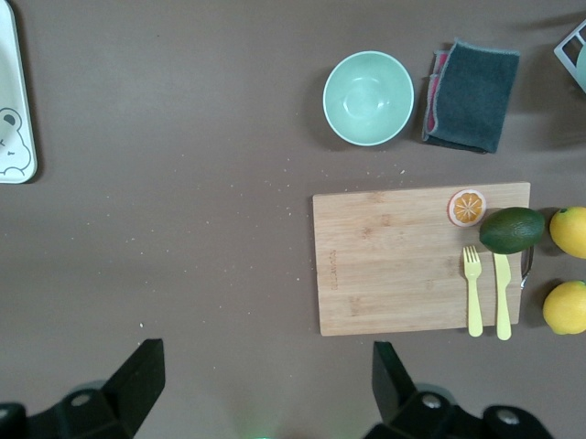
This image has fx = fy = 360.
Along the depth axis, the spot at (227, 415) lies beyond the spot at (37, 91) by 0.124m.
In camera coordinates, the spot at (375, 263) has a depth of 0.559m.
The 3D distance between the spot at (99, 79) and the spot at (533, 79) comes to 0.634m.
